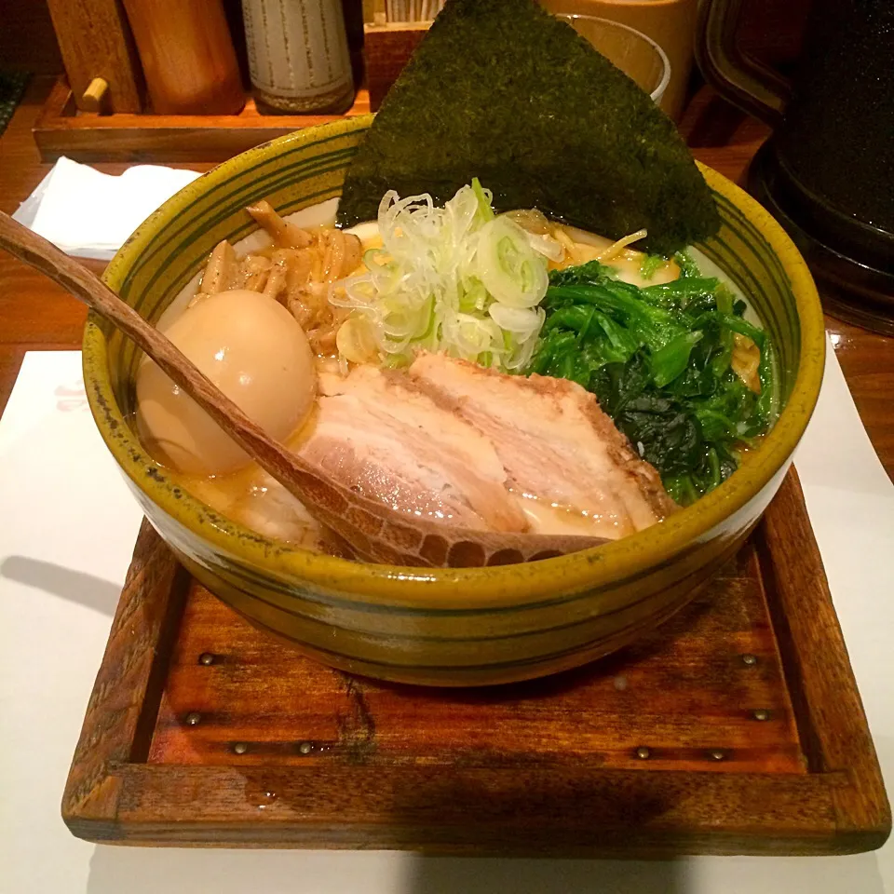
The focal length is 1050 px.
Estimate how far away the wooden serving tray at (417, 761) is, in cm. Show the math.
Edge pixels: (67, 772), (875, 751)
Actual size ≈ 19.5 cm
Size in the image = √((875 − 67)² + (772 − 751)²) = 808 px
Depth = focal length × actual size / size in the image = 1050 × 19.5 / 808 = 25.3 cm
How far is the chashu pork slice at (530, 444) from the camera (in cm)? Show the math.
Edge pixels: (410, 367), (674, 507)
Actual size ≈ 7.8 cm
Size in the image = √((674 − 410)² + (507 − 367)²) = 299 px
Depth = focal length × actual size / size in the image = 1050 × 7.8 / 299 = 27.4 cm
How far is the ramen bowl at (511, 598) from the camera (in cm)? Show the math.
Edge pixels: (83, 381), (823, 381)
Actual size ≈ 15.4 cm
Size in the image = 823 − 83 = 740 px
Depth = focal length × actual size / size in the image = 1050 × 15.4 / 740 = 21.9 cm
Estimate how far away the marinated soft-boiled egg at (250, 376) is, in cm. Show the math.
Edge pixels: (225, 291), (225, 474)
Actual size ≈ 4.8 cm
Size in the image = 474 − 291 = 183 px
Depth = focal length × actual size / size in the image = 1050 × 4.8 / 183 = 27.5 cm
